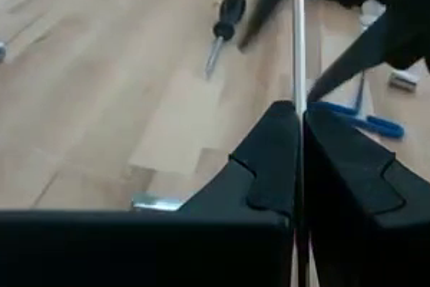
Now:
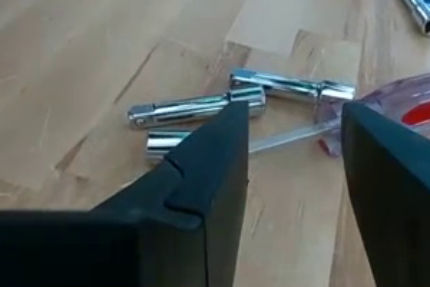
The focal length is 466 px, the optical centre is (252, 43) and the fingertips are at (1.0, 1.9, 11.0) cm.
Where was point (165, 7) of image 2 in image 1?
[70, 129]
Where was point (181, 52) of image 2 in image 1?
[82, 179]
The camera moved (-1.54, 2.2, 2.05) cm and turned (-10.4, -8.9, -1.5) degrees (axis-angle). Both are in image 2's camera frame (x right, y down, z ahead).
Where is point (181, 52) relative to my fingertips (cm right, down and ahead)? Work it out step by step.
Match in image 1: (82, 179)
Lens distortion: small
Without the rotation = (82, 179) rotated by (10.4, 8.9, 1.5) degrees = (162, 84)
Shift in y = 84 - 52 = 32 px
Pixels from centre = 84 - 43 = 41 px
Depth = (focal length · move down - pixels from centre · move ahead) / shift = (466 · 2.2 - 41 · 2.05) / 32 = (1025.2 - 84.05) / 32 = 941.15 / 32 = 29.4 cm
Right of the camera = (x - centre x) · depth / focal length = (181 - 252) · 29.4 / 466 = -4.5 cm
Down from the camera = (y - centre y) · depth / focal length = (52 - 43) · 29.4 / 466 = 0.6 cm
Offset = (right, down, depth) - fingertips = (-4.5, 0.6, 29.4) - (1.0, 1.9, 11.0) = (-5.5, -1.3, 18.4) cm
Would closing now pinch that exact spot? no
